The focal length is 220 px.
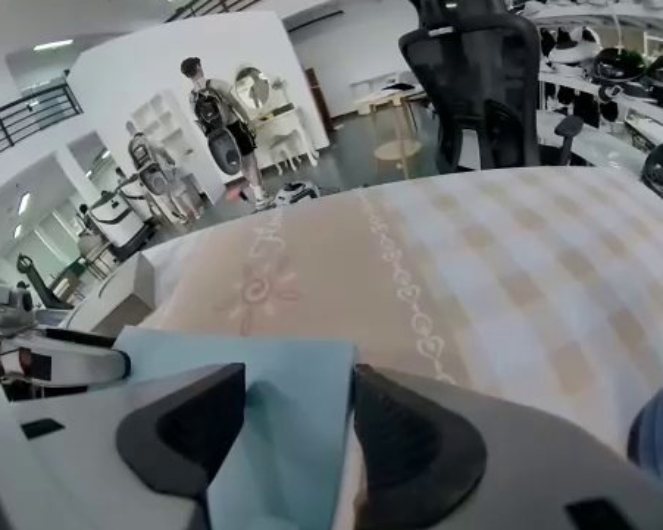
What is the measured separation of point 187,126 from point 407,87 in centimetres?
308.7

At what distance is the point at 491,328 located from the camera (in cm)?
14.7

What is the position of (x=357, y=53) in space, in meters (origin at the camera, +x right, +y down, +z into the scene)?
(0.699, -4.384, 3.595)

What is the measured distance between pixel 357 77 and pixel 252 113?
2968mm

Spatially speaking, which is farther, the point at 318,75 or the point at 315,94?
the point at 318,75

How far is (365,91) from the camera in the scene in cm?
415.2

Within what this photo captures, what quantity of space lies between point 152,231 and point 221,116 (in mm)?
2735

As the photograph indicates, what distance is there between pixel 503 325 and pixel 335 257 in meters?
0.17

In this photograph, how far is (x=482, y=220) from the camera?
8.80 inches

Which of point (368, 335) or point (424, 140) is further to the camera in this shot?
point (424, 140)

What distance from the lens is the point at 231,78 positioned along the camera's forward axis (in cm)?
219.2

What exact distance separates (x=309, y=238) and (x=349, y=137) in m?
3.65

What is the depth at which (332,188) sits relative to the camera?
6.808ft

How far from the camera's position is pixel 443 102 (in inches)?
27.73

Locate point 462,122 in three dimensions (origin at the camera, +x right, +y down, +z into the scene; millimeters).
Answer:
(490, -508, 681)

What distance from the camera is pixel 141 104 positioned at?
2.14 m

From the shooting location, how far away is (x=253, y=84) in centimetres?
227.7

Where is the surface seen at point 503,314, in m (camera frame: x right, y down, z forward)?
(0.132, 0.038, 0.150)

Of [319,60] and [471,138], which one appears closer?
[471,138]

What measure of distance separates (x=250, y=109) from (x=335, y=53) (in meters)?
2.84

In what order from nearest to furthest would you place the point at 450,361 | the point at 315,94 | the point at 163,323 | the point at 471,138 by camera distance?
the point at 450,361, the point at 163,323, the point at 471,138, the point at 315,94

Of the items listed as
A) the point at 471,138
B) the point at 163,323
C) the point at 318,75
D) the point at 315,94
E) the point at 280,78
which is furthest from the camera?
the point at 318,75

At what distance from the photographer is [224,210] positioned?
2.64 meters
